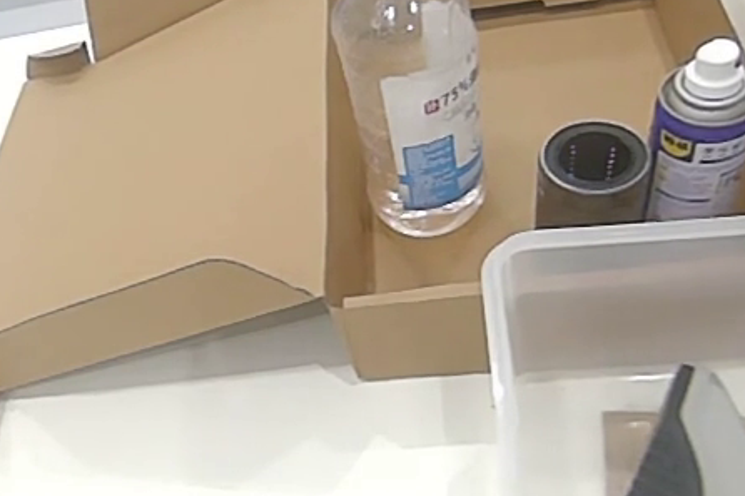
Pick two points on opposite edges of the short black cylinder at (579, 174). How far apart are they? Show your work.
True size ≈ 4.9 cm
Opposite edges: (538, 174), (648, 174)
Size in pixels = 648 − 538 = 110 px
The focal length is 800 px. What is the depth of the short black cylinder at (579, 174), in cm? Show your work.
Distance = focal length × true size / size in pixels = 800 × 4.9 / 110 = 35.6 cm
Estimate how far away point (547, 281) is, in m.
0.330
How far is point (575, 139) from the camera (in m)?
0.386
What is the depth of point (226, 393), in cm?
43.1
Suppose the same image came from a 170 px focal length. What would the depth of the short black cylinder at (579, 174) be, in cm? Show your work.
Distance = focal length × true size / size in pixels = 170 × 4.9 / 110 = 7.6 cm
